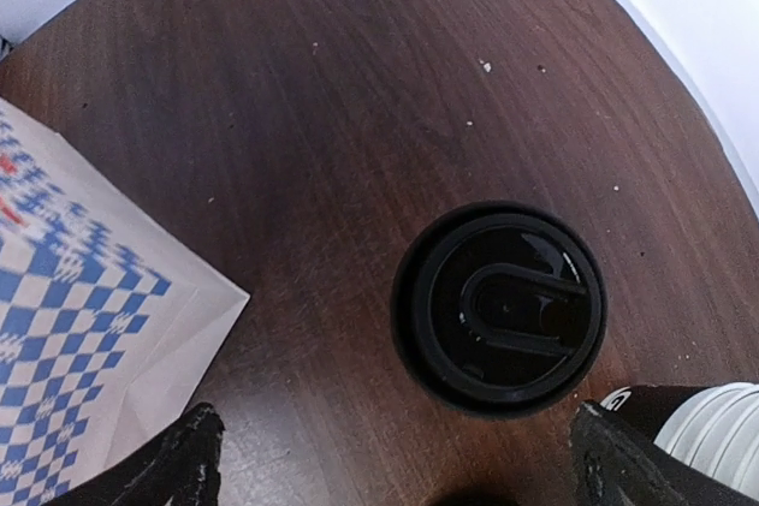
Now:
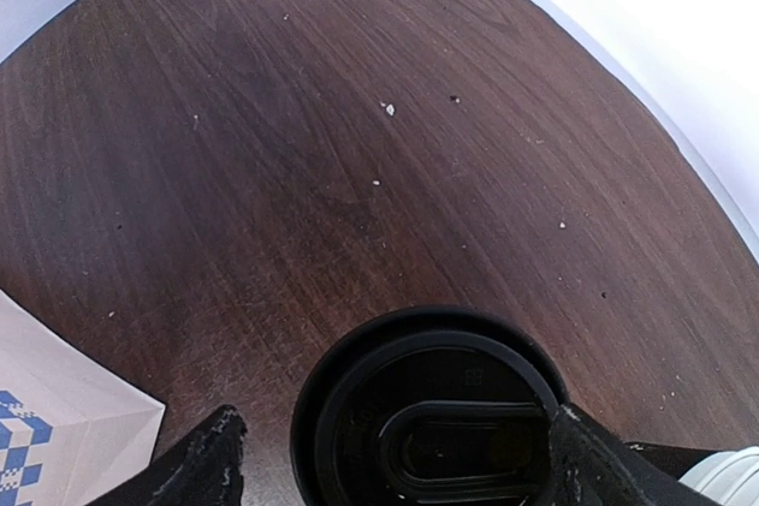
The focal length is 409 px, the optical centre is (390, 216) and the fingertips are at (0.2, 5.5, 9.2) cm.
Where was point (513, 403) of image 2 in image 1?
[567, 280]
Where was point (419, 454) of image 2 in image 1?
[491, 304]
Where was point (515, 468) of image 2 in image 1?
[558, 335]
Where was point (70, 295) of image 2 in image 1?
[171, 180]
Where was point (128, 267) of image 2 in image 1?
[234, 161]
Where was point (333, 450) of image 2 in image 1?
[429, 297]
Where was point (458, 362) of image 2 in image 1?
[532, 241]
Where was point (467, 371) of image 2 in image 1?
[537, 250]
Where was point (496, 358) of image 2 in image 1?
[560, 245]
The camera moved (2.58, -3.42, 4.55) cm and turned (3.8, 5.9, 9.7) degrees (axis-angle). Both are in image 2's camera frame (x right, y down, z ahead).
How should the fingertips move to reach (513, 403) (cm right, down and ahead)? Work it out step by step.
In image 1: (567, 280)
Lens distortion: too large to triangulate
Depth by eye ≈ 10.8 cm
Right of the camera ≈ 3.6 cm
Down from the camera ≈ 5.5 cm
Offset = (right, down, depth) − fingertips = (3.6, 5.5, 10.8) − (0.2, 5.5, 9.2) = (3.4, 0.0, 1.6) cm
Between the fingers? maybe
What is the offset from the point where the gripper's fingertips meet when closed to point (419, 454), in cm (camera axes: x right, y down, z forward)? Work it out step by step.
In image 1: (491, 304)
Lens distortion: too large to triangulate
Depth by eye ≈ 10.4 cm
Right of the camera ≈ 0.8 cm
Down from the camera ≈ 6.9 cm
Offset = (right, down, depth) − fingertips = (0.8, 6.9, 10.4) − (0.2, 5.5, 9.2) = (0.6, 1.4, 1.2) cm
Between the fingers? no
